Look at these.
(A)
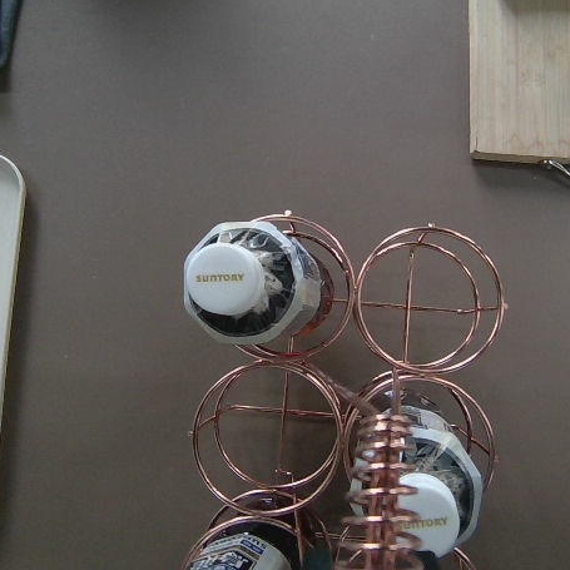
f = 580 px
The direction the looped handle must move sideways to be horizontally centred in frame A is left.
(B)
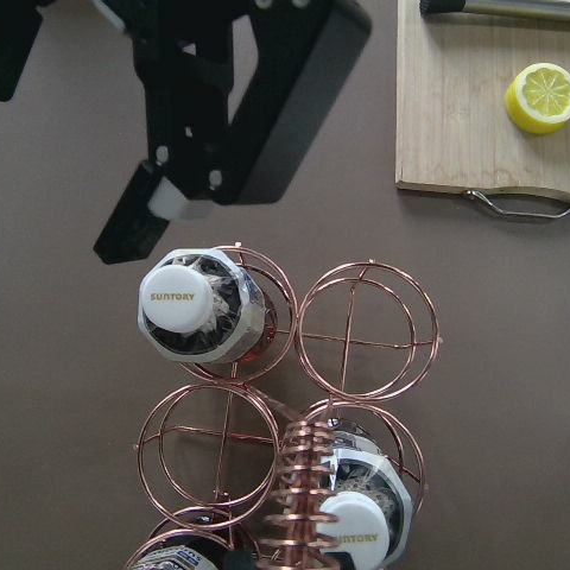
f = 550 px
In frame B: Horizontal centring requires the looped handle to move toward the left.
